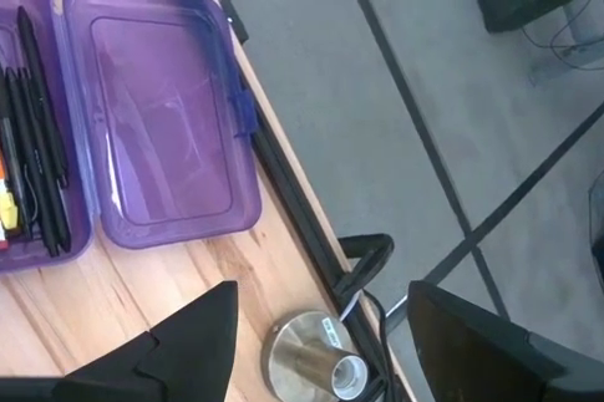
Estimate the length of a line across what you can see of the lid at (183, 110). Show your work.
Actual size ≈ 15.2 cm
Edge pixels: (73, 129), (250, 99)
Size in pixels = √((250 − 73)² + (129 − 99)²) = 180 px
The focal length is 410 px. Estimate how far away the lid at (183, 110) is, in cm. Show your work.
Depth = focal length × actual size ÷ size in pixels = 410 × 15.2 ÷ 180 = 34.6 cm
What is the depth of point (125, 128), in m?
0.343
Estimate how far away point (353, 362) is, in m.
0.351
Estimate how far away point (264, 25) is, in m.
1.482
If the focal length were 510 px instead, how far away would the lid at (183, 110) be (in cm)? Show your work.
Depth = focal length × actual size ÷ size in pixels = 510 × 15.2 ÷ 180 = 43.1 cm
